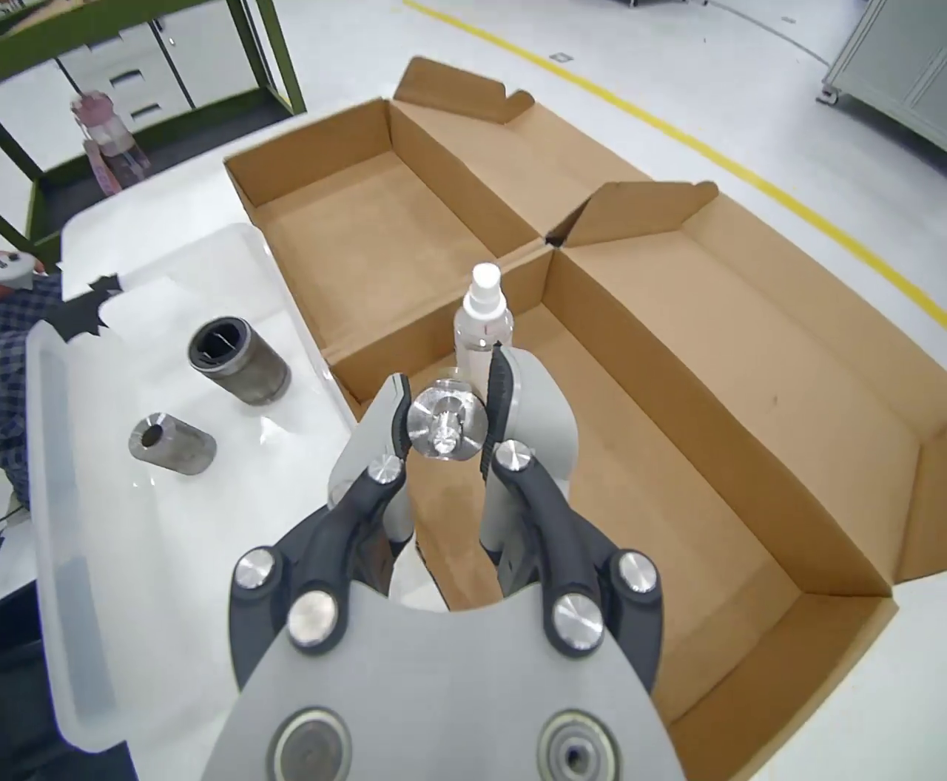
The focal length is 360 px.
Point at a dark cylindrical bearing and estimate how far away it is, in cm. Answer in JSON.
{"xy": [248, 359], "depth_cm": 27.3}
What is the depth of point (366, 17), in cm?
249.3
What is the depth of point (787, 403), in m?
0.25
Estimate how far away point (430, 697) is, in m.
0.05
